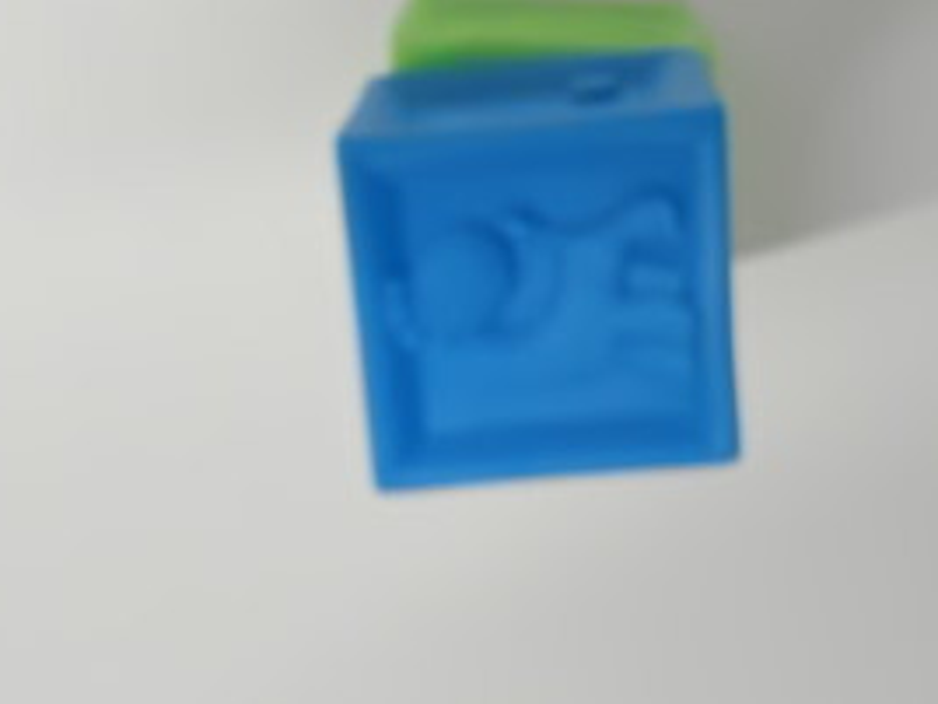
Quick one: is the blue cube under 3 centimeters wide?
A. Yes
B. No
B
